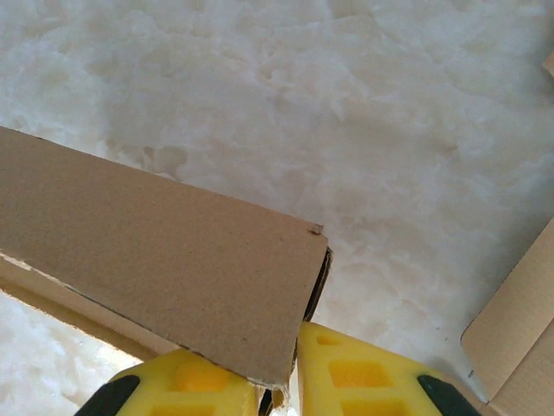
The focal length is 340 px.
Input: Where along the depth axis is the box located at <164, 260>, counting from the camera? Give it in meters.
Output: Its depth is about 0.083 meters.
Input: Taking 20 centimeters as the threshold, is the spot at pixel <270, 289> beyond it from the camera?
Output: no
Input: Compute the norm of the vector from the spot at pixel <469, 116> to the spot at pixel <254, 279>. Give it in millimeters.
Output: Straight line: 242 millimeters.
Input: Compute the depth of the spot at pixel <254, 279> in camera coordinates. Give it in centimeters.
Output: Approximately 8.0 centimeters.
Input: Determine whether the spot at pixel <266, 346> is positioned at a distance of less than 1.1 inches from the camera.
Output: no
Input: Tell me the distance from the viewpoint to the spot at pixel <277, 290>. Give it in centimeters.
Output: It's 7.8 centimeters away.
